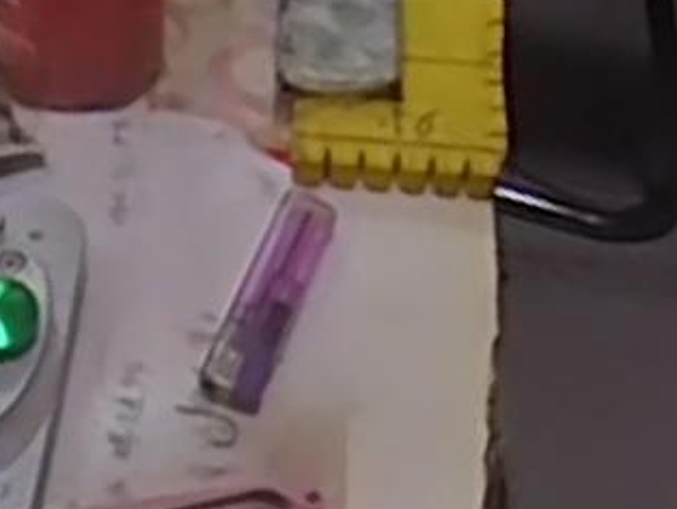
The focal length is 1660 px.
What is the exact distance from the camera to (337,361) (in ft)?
1.637

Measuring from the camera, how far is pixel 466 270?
0.531 metres

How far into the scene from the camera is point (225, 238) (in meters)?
0.524

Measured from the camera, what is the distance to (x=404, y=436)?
48.4 centimetres

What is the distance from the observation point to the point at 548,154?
140.5cm

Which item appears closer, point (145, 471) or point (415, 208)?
point (145, 471)

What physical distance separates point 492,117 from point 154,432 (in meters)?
0.159

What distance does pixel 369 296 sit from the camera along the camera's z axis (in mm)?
516

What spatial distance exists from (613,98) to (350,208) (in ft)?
2.844

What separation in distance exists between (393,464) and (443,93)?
142 millimetres

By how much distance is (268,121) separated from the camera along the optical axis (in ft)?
1.832

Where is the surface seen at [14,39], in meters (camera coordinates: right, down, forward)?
(-0.106, -0.070, 0.537)

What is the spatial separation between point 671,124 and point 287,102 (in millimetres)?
861

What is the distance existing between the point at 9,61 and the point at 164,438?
14.7cm

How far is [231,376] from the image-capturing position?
48.3 centimetres

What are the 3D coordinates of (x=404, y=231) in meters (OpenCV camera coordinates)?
(0.021, -0.007, 0.536)

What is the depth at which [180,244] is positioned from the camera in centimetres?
52.2

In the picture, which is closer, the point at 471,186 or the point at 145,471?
the point at 145,471

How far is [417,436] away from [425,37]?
0.515 ft

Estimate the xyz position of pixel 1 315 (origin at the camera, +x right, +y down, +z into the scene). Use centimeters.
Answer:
(-9.0, 1.6, 44.5)
